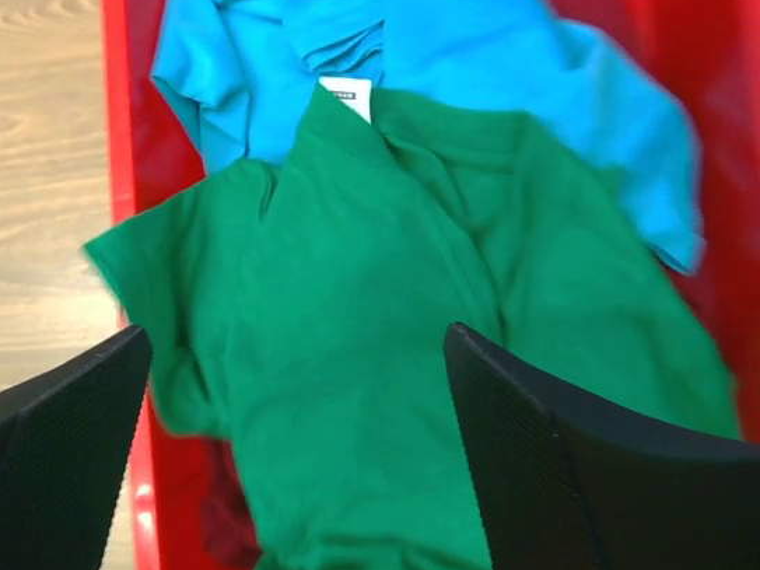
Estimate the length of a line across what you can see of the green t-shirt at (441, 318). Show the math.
Physical span ≈ 20.4 cm
Opposite edges: (233, 444), (620, 211)
Apparent span = √((620 − 233)² + (444 − 211)²) = 452 px
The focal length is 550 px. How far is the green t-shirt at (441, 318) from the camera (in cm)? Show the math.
Distance from the camera = focal length × physical span / apparent span = 550 × 20.4 / 452 = 24.8 cm
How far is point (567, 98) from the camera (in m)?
0.25
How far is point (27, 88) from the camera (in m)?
0.37
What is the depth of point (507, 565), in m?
0.10
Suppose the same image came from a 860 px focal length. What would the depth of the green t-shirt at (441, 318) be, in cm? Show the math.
Distance from the camera = focal length × physical span / apparent span = 860 × 20.4 / 452 = 38.8 cm
